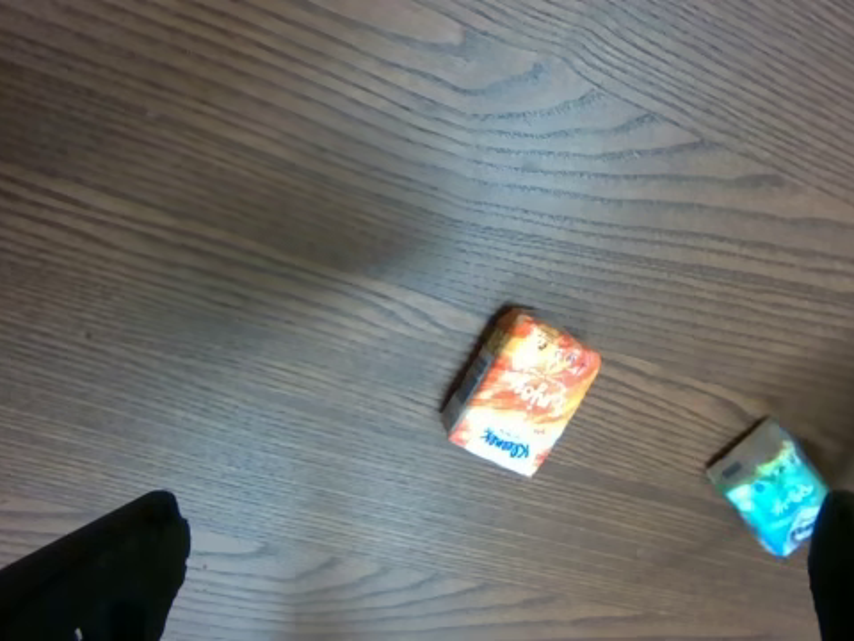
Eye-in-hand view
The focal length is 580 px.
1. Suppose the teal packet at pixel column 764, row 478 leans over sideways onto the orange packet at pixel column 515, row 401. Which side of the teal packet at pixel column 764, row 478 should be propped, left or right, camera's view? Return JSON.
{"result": "left"}
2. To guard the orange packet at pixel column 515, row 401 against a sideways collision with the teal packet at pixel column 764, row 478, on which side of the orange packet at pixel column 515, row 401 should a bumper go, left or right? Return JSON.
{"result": "right"}
